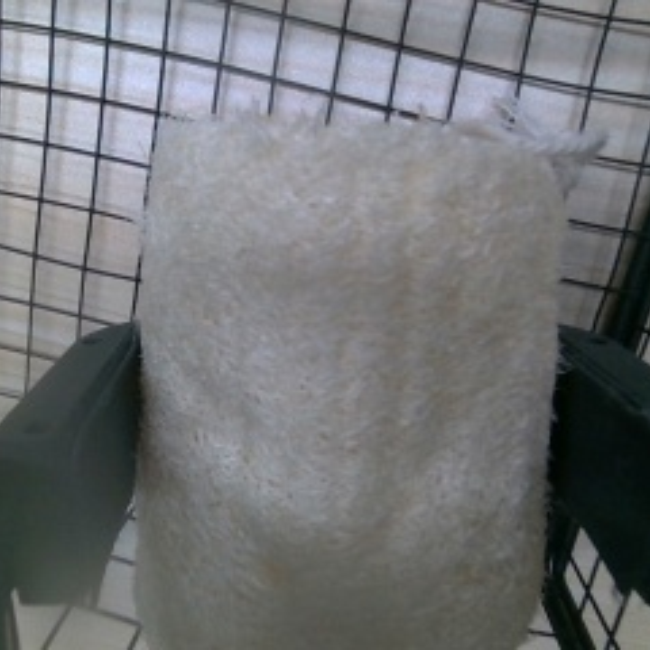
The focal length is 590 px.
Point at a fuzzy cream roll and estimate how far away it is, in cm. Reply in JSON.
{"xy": [345, 312], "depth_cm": 6.8}
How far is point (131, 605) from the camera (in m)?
0.164
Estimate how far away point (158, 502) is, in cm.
8.2
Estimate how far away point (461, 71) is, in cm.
12.1
